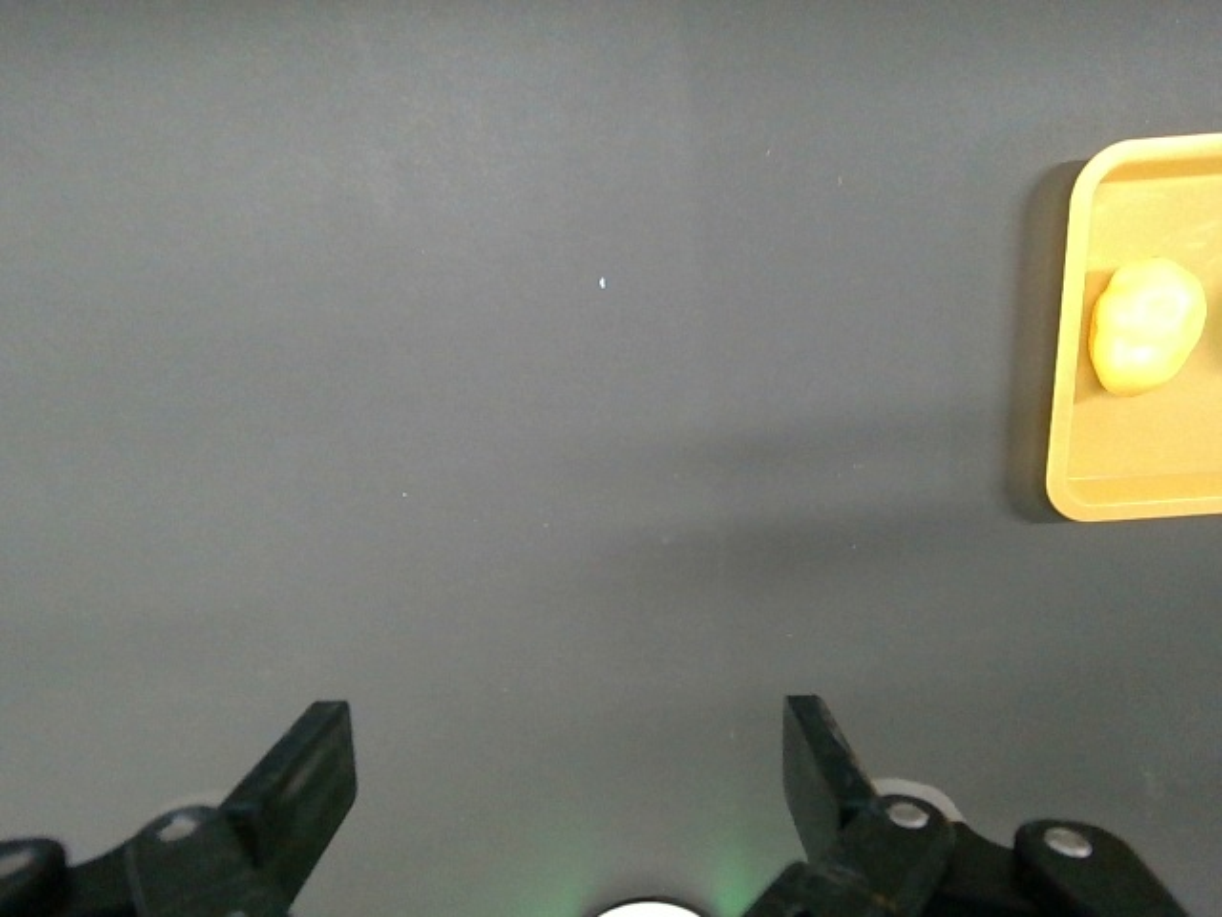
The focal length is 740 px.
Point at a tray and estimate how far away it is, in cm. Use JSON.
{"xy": [1070, 451], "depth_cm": 53.7}
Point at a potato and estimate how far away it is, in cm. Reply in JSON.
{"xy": [1146, 325], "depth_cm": 47.8}
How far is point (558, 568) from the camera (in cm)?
56.1
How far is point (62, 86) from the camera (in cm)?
47.8
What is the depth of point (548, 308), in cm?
51.6
